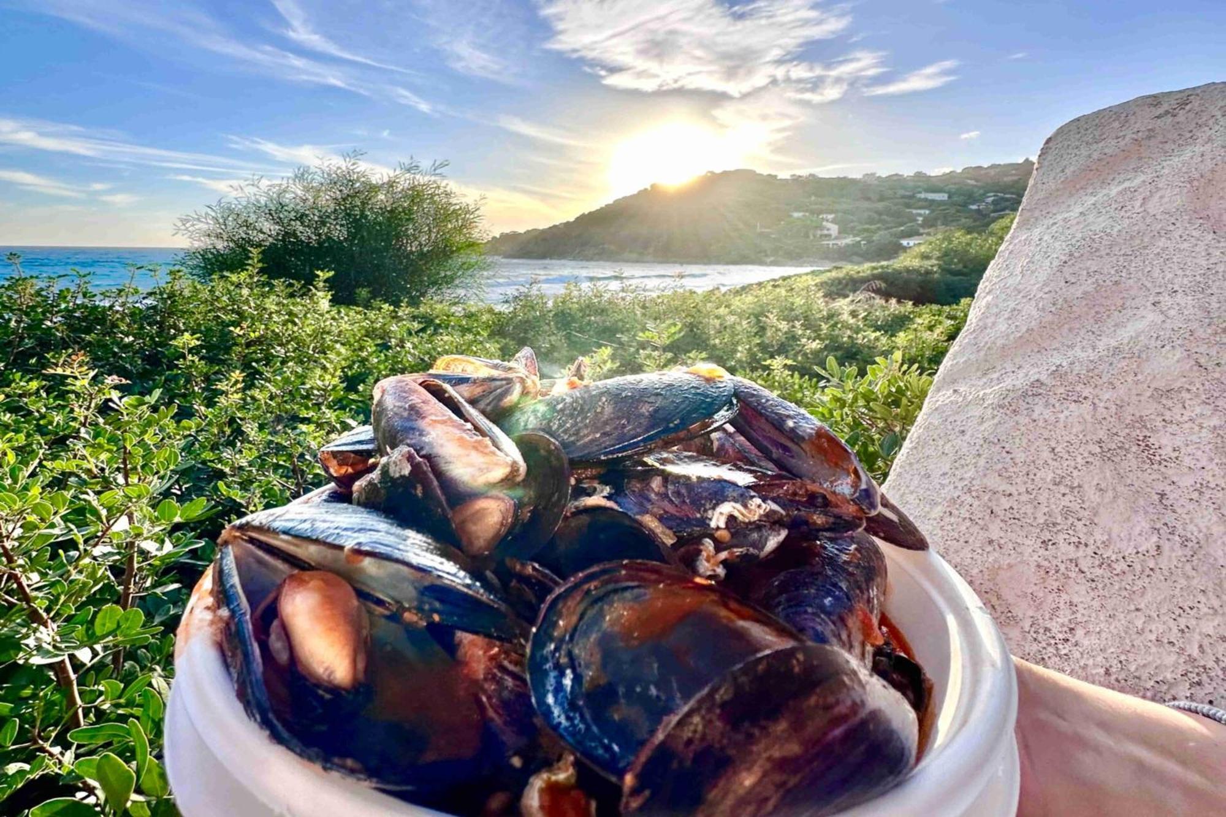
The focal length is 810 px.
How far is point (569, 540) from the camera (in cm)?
17.6
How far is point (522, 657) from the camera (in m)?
0.150
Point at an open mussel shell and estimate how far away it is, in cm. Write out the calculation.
Pixel: (382, 564)
Edge pixels: (238, 520), (525, 626)
Span in pixels = √((525 - 238)² + (626 - 520)²) = 306 px
Real span ≈ 5.8 cm
Distance from the camera = focal length × real span / span in pixels = 810 × 5.8 / 306 = 15.4 cm
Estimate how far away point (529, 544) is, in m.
0.172
